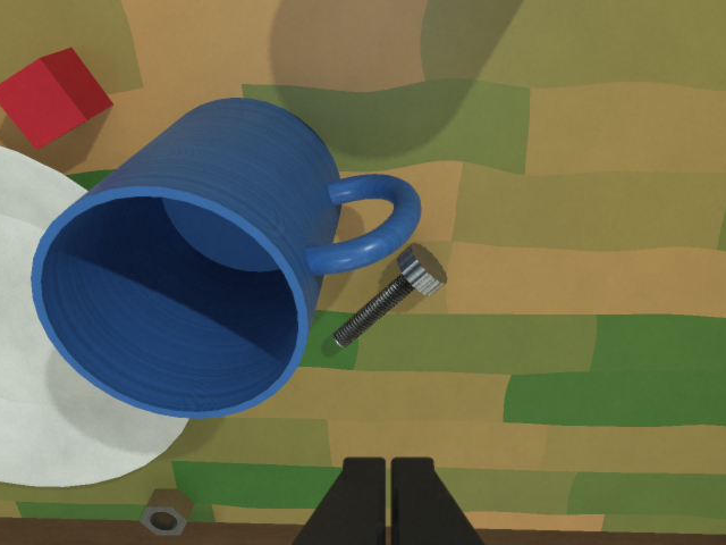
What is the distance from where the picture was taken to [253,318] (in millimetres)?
257

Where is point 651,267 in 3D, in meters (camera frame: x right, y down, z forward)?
(0.137, -0.002, 0.282)

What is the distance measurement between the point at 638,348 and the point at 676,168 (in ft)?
0.315

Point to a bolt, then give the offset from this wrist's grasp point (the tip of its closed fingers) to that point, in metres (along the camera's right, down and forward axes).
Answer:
[415,275], offset (0.018, -0.040, 0.144)

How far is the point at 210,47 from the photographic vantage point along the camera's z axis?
0.249 meters

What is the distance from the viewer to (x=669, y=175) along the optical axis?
25.9 cm

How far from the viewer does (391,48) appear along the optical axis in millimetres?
243

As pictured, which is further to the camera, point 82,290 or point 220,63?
point 220,63

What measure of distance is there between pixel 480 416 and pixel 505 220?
11.8 cm

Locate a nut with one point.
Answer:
(169, 504)

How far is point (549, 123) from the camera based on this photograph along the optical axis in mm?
253

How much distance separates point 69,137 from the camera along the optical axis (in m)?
0.273

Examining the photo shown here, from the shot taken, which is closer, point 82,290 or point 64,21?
point 82,290

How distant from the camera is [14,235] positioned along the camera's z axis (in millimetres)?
294

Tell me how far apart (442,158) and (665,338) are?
0.489ft

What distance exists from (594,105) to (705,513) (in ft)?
0.877

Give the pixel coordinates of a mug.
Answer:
(197,276)

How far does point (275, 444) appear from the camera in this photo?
0.355 metres

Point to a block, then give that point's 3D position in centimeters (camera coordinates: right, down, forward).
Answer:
[51,97], at (-11.9, -6.7, 23.9)

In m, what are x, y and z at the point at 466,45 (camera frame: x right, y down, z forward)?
(0.041, -0.090, 0.240)
